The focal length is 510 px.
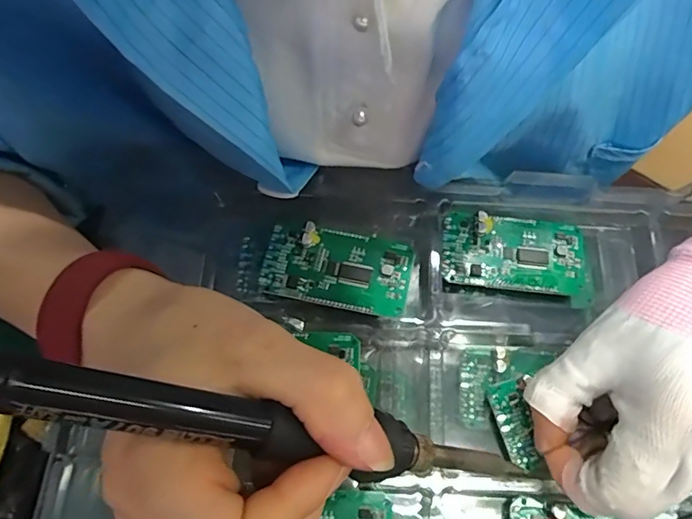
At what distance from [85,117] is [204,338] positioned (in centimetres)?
15.3

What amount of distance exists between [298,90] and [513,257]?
13.4cm

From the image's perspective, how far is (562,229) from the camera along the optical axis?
0.27 meters

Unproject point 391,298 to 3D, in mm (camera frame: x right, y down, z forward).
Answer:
(23, 19, 251)

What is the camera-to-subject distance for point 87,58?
0.24m

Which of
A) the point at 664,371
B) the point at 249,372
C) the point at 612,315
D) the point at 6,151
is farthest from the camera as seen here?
the point at 6,151

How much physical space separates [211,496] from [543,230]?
0.690 feet

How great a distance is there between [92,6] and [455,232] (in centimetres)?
18.2

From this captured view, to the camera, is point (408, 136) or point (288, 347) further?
point (408, 136)

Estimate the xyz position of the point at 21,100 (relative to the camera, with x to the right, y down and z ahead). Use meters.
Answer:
(-0.137, -0.067, 0.226)

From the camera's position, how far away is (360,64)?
0.709 feet

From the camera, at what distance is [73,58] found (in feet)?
0.76

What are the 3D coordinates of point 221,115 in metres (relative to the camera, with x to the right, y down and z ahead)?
(-0.047, -0.055, 0.199)

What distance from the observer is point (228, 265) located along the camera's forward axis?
273 mm

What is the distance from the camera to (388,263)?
0.848ft

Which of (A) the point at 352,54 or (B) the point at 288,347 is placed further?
(A) the point at 352,54

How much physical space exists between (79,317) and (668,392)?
208mm

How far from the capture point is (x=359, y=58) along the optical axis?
214mm

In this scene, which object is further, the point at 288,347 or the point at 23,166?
the point at 23,166

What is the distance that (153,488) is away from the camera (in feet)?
0.42

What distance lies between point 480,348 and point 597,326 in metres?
0.06

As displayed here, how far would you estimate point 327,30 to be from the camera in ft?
0.69

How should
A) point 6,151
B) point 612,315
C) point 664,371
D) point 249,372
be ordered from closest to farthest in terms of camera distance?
1. point 249,372
2. point 664,371
3. point 612,315
4. point 6,151
